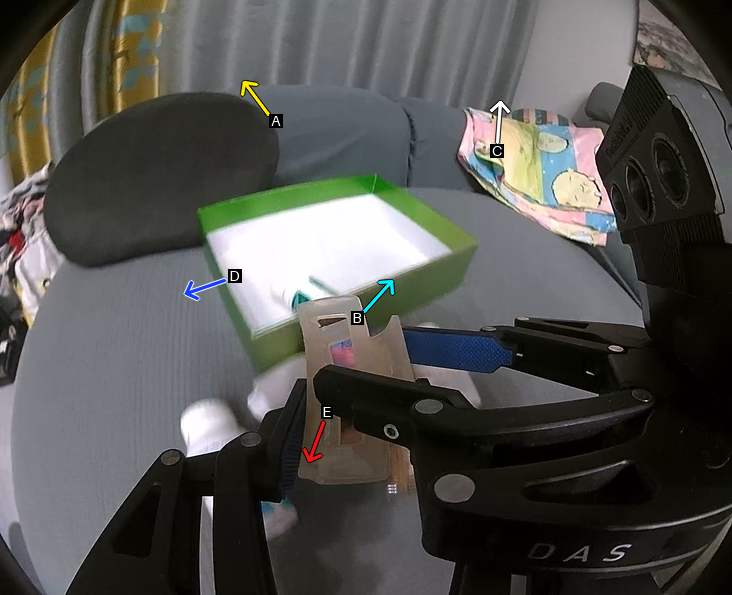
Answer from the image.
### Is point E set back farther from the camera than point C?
No

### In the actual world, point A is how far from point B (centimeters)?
89.8 cm

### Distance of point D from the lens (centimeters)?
27.7 cm

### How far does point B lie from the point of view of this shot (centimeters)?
23.8 cm

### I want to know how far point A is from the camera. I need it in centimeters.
61.6 cm

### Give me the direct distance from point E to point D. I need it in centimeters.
26.5 cm

